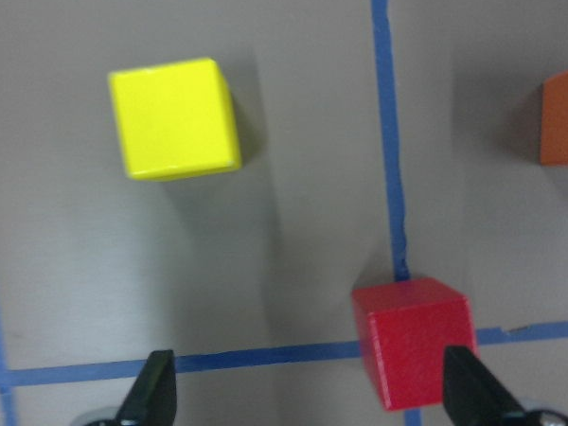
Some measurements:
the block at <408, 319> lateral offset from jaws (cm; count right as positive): 5
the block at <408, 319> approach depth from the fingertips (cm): 5
